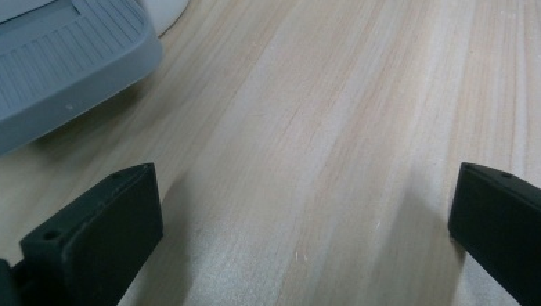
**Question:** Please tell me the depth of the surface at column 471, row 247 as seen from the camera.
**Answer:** 3.1 in

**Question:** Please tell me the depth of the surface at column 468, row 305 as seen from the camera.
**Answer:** 3.4 in

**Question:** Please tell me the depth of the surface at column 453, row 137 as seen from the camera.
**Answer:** 4.4 in

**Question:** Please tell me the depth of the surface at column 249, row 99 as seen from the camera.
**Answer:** 4.8 in

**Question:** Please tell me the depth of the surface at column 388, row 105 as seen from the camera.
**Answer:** 4.7 in

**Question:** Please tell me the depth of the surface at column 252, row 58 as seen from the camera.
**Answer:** 5.2 in

